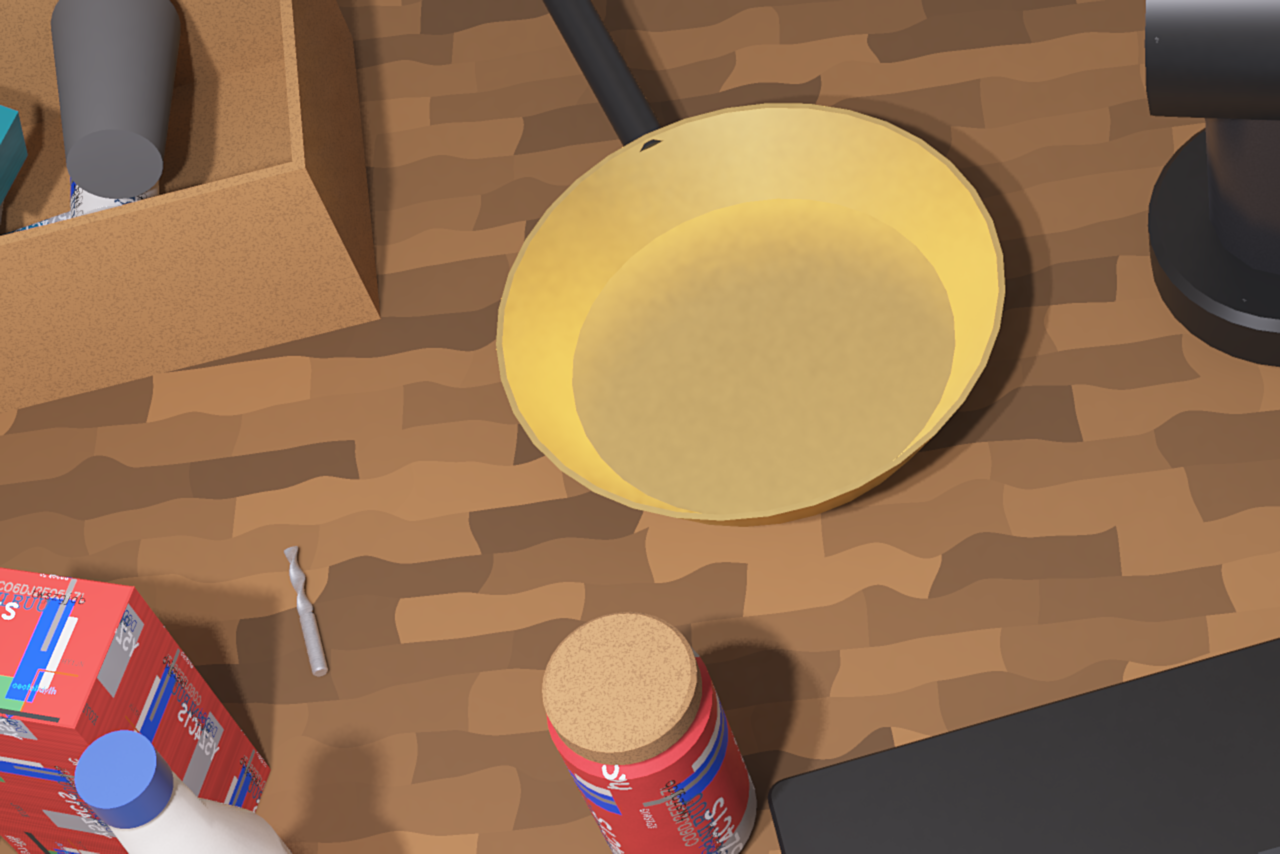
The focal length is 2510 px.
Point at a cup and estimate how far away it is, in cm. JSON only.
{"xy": [115, 90], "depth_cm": 125.3}
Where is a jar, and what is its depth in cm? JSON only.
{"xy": [647, 739], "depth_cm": 96.0}
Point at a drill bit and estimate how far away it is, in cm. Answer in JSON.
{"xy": [306, 616], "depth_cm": 116.9}
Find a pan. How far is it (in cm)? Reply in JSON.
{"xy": [745, 304], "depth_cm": 122.0}
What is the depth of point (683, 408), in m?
1.193
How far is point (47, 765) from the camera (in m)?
1.013
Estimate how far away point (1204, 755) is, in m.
1.030
